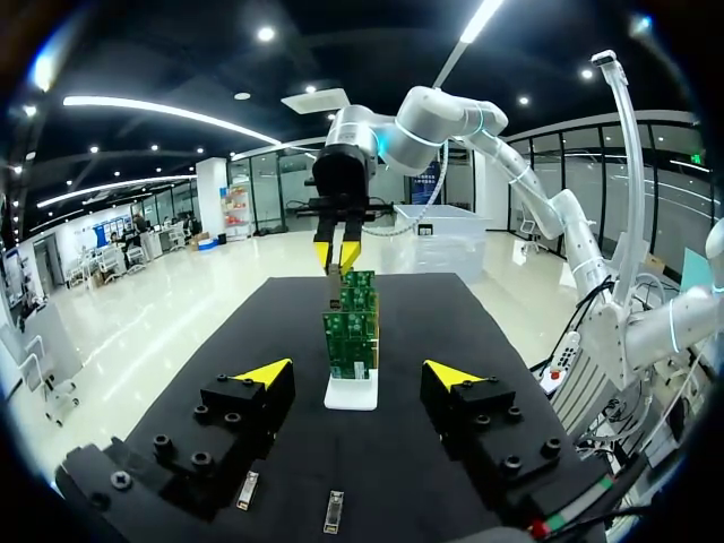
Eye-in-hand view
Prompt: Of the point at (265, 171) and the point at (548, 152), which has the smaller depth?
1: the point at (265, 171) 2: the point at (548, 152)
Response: 2: the point at (548, 152)

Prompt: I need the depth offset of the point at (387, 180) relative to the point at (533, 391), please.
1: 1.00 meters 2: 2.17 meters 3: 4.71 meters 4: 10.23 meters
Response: 3: 4.71 meters

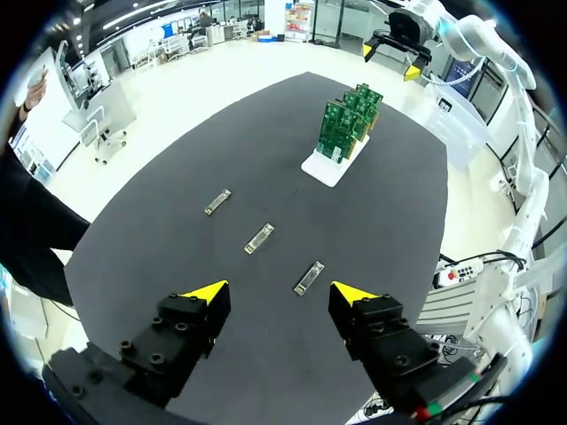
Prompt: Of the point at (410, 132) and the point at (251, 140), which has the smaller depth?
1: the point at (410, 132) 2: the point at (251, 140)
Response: 2: the point at (251, 140)

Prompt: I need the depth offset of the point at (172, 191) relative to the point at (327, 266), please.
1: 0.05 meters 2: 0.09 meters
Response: 1: 0.05 meters

